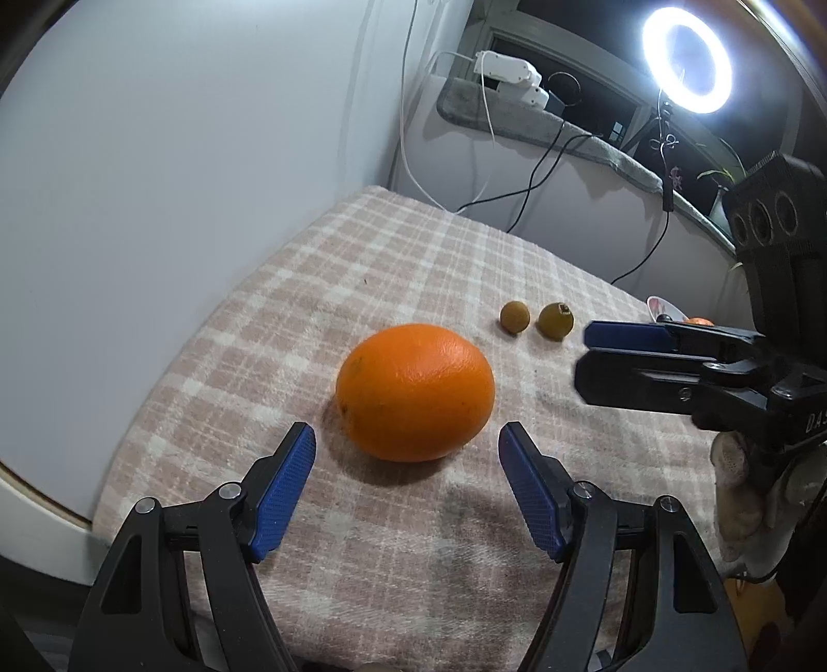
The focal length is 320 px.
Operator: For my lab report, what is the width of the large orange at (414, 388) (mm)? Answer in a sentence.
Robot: To grasp the large orange at (414, 388), the gripper must open about 69 mm.
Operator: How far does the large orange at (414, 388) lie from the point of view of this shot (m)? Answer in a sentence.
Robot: The distance between the lens and the large orange at (414, 388) is 0.118 m.
